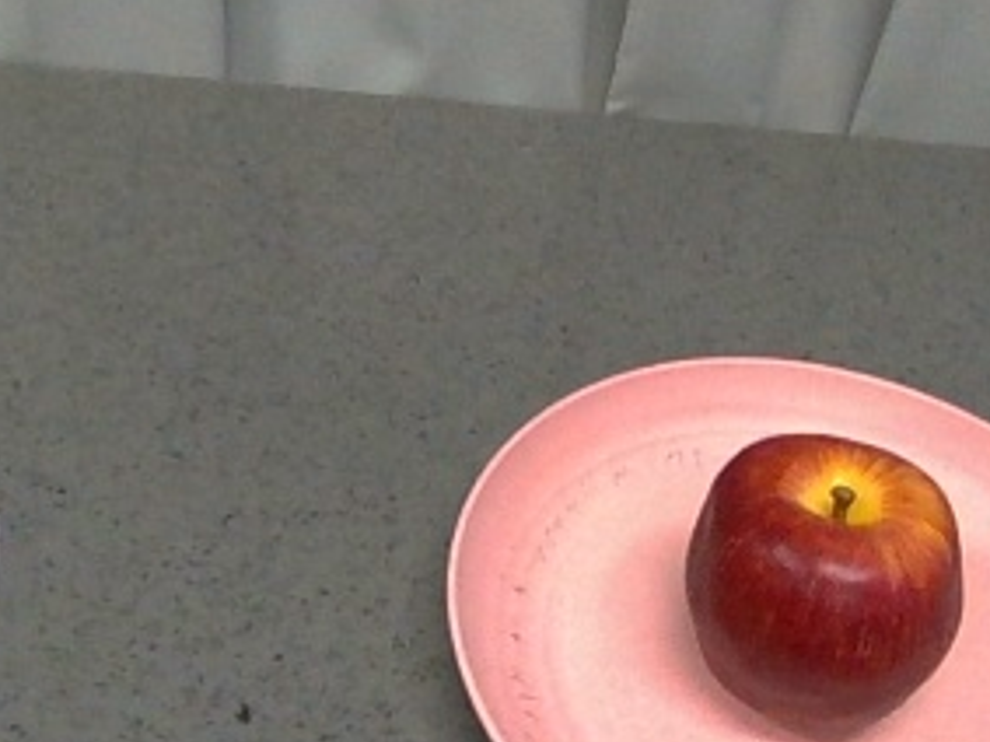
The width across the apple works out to 73 millimetres.
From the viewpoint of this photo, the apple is 371 millimetres away.
